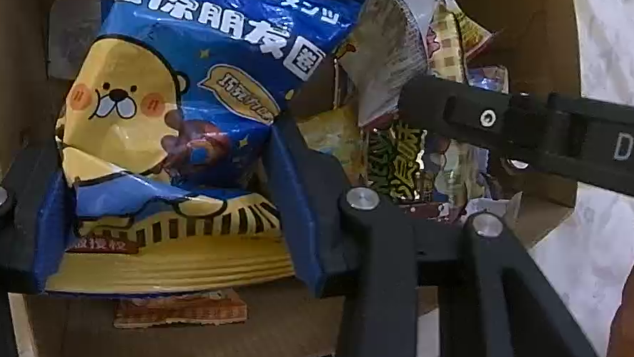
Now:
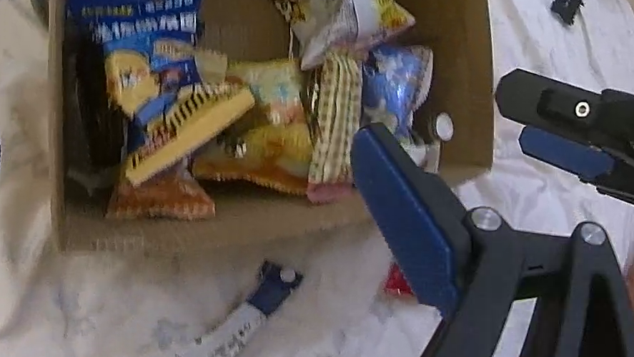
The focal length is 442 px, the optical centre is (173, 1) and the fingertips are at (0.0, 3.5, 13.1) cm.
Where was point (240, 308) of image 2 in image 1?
out of view
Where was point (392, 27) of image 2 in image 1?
[467, 50]
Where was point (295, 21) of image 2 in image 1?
[343, 53]
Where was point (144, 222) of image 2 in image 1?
[161, 331]
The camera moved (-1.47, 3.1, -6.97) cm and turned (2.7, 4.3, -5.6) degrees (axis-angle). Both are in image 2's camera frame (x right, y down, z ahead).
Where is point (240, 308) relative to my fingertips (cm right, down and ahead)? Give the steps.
Match in image 1: out of view, so can't triangulate
Depth: about 21.4 cm
Right of the camera: about 4.0 cm
Down from the camera: about 18.2 cm
Offset = (right, down, depth) - fingertips = (4.0, 18.2, 21.4) - (0.0, 3.5, 13.1) = (4.0, 14.7, 8.3) cm
If I closed now, would that point be between the fingertips? no
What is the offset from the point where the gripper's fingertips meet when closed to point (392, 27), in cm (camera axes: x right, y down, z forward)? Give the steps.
Match in image 1: (467, 50)
Lens distortion: too large to triangulate
Depth: about 26.9 cm
Right of the camera: about 14.6 cm
Down from the camera: about 1.7 cm
Offset = (right, down, depth) - fingertips = (14.6, 1.7, 26.9) - (0.0, 3.5, 13.1) = (14.6, -1.8, 13.8) cm
If I closed now, would that point be between the fingertips? no
